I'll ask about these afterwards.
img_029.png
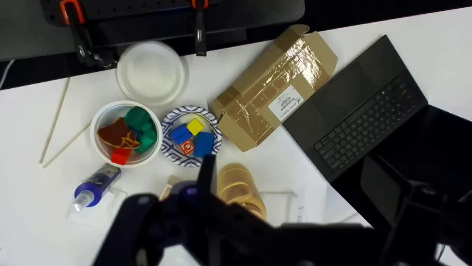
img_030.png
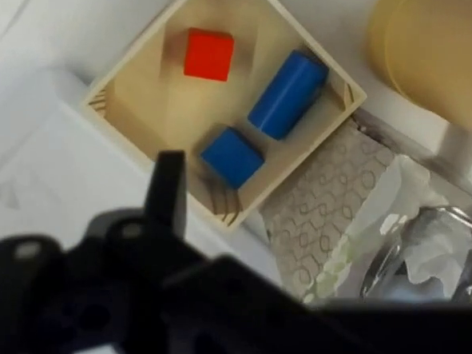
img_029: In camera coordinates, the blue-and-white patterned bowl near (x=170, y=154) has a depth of 66.2 centimeters.
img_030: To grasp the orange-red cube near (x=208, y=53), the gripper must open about 3.2 centimeters.
